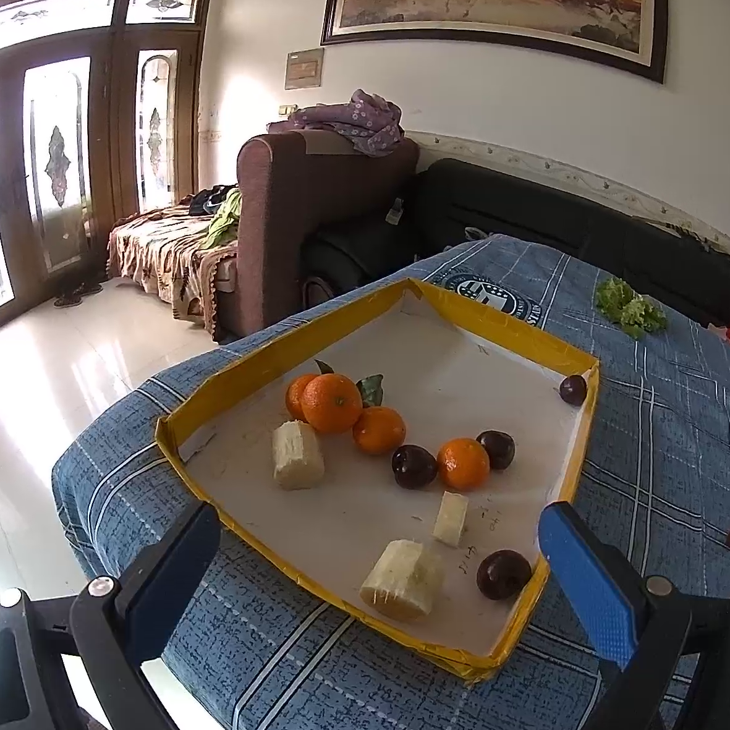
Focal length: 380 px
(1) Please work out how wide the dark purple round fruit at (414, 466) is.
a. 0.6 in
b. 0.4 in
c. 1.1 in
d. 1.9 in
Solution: c. 1.1 in
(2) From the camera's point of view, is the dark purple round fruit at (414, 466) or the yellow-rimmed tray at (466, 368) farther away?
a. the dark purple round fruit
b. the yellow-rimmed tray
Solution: b. the yellow-rimmed tray
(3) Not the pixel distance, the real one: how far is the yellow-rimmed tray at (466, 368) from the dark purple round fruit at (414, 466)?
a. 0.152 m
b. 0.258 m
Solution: a. 0.152 m
